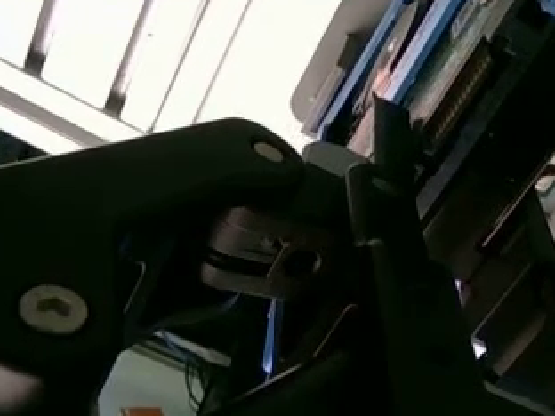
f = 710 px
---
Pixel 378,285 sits 9 cm from the camera.
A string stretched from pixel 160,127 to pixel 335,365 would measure 28 cm.
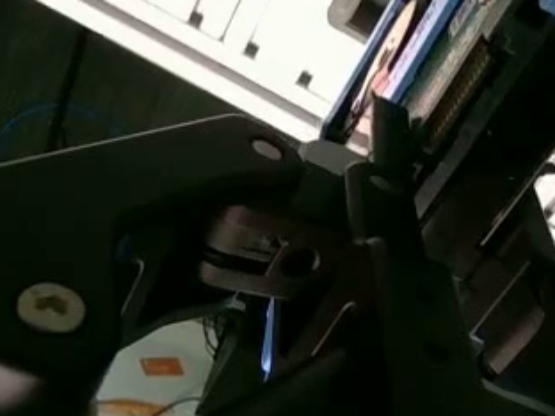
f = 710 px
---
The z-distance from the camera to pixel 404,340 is 8 cm.
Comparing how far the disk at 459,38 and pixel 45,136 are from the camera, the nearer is the disk at 459,38.
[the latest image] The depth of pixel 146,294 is 10 cm.
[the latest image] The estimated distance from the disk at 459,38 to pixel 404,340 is 9 cm.
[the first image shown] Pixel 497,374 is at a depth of 12 cm.
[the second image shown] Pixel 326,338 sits 10 cm from the camera.
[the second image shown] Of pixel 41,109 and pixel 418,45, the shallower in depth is pixel 418,45.
